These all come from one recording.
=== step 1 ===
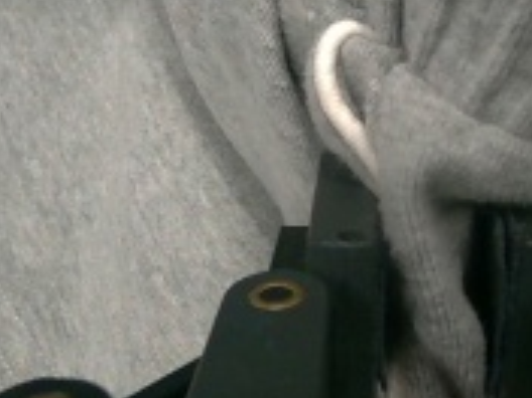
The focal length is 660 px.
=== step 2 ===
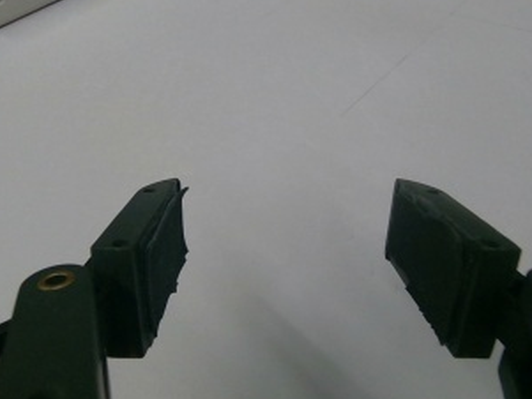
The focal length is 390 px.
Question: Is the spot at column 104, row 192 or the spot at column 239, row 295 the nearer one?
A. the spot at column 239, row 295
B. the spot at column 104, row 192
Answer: A

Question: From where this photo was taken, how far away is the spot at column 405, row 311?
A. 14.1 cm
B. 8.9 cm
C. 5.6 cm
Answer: A

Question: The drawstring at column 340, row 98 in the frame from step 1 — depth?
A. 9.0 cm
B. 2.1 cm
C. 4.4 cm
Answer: A

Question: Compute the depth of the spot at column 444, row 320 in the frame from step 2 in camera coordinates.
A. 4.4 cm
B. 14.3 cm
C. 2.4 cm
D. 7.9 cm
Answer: D

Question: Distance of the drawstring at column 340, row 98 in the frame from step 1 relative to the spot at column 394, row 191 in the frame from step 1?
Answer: 1.6 cm

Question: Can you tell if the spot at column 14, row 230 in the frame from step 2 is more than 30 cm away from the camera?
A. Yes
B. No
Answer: B

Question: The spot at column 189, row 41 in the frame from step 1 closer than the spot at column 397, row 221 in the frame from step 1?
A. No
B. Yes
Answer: A

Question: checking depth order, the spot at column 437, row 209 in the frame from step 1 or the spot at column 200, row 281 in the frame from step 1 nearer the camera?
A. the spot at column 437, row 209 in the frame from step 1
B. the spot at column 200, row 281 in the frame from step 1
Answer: A

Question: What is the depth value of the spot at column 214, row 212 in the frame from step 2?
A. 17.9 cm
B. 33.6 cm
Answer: A

